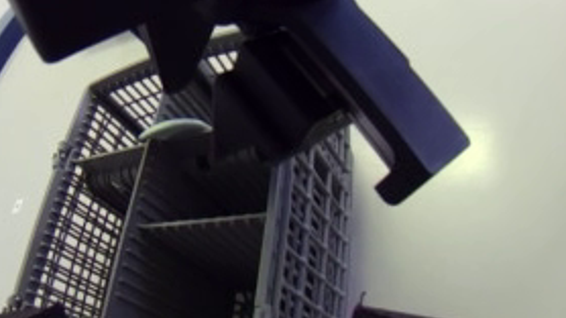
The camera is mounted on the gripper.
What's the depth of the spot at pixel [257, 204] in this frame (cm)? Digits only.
26.9

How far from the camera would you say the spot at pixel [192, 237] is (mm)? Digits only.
209

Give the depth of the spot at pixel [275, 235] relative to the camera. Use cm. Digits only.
17.5

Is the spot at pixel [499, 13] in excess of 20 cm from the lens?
yes

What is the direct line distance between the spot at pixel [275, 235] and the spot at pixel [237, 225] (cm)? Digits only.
2.6

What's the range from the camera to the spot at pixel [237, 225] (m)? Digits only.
0.194

